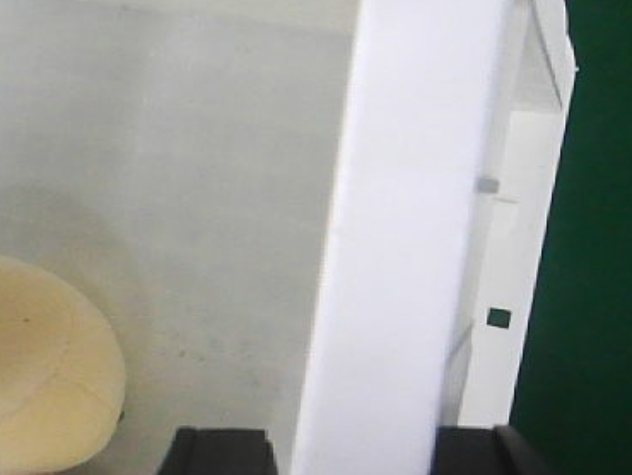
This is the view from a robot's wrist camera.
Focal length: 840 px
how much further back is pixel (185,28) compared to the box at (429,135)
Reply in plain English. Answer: By about 0.270 meters.
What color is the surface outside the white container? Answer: The surface outside the container is dark green.
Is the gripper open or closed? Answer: The gripper is open.
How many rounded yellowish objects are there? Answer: There is one rounded yellowish object.
